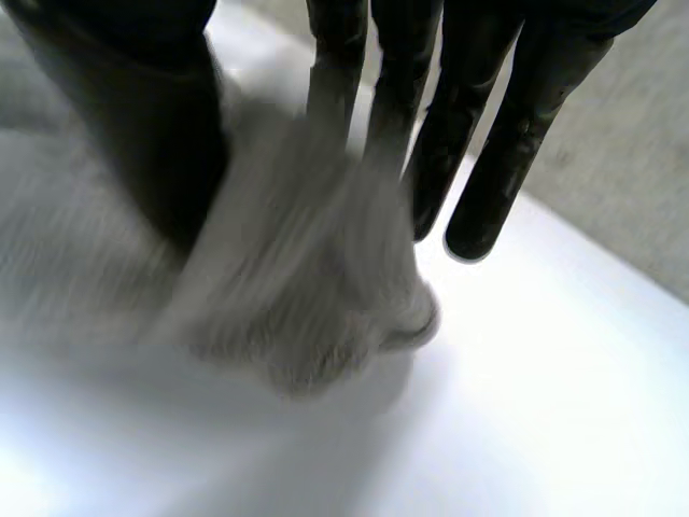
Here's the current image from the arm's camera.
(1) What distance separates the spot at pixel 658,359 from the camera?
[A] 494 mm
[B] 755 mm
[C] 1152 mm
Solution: [A] 494 mm
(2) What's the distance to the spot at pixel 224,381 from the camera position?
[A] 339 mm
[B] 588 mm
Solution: [A] 339 mm
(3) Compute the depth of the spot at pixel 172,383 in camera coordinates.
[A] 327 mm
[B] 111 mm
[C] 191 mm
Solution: [A] 327 mm
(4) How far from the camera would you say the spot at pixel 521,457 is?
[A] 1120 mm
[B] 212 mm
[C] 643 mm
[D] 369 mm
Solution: [D] 369 mm
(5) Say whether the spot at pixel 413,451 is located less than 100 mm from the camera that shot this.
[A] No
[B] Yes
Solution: [A] No
